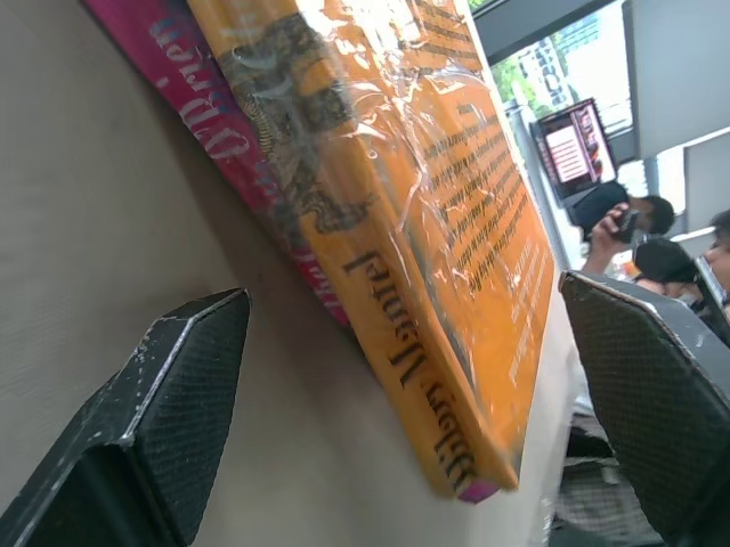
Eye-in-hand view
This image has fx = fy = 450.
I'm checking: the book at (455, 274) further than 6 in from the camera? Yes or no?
No
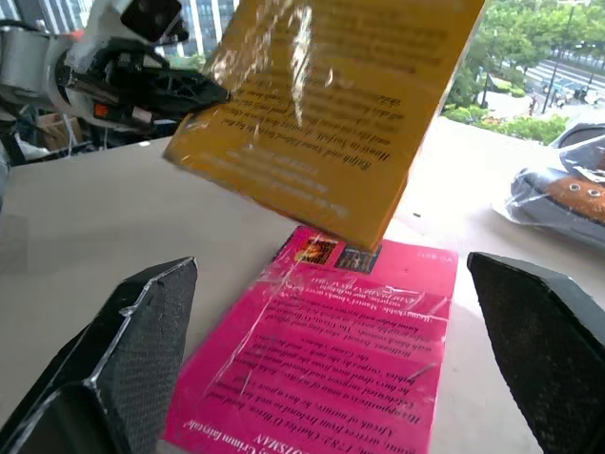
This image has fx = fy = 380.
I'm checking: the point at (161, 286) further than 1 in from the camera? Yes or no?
Yes
